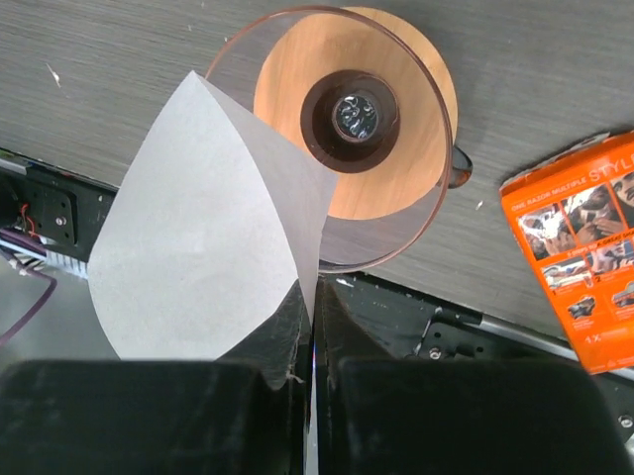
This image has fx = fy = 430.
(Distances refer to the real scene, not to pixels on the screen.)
Give me the direct distance from point <86, 119> to point <162, 209>. -> roughly 38.3 centimetres
Give me the direct distance from point <446, 300> to point <342, 285>. -> roughly 9.9 centimetres
Give me the direct distance from point <100, 113> to point <344, 136>. -> roughly 30.1 centimetres
